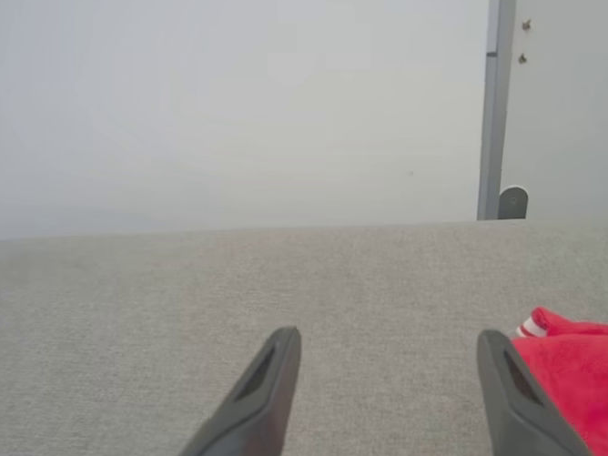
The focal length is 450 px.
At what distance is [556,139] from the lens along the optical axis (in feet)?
2.069

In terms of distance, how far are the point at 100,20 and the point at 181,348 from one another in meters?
0.479

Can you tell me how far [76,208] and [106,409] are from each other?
0.583 meters

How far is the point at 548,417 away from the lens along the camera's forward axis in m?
0.070

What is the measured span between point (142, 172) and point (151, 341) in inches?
17.68

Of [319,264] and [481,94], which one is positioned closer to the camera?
[319,264]

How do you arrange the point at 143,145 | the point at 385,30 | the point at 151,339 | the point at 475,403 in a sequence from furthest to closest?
the point at 143,145 → the point at 385,30 → the point at 151,339 → the point at 475,403

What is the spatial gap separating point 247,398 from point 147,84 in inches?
24.99

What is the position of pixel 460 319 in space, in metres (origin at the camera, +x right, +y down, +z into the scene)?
(0.107, 0.063, 0.292)

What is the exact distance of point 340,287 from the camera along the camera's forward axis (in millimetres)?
345

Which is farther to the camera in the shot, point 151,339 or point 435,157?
point 435,157

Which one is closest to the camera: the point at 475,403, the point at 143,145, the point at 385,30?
the point at 475,403

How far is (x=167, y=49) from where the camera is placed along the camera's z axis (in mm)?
615

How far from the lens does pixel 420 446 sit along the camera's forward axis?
224 millimetres

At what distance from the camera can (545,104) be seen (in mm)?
609

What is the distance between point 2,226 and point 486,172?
2.669ft

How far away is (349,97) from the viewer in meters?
0.589

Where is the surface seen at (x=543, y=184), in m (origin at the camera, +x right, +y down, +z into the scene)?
(0.382, -0.072, 0.672)

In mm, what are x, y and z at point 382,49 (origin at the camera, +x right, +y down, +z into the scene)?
(96, -214, 547)

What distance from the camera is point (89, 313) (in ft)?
1.230

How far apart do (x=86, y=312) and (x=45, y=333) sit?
0.099 ft

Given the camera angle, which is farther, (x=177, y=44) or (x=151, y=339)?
(x=177, y=44)

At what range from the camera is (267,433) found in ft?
0.265
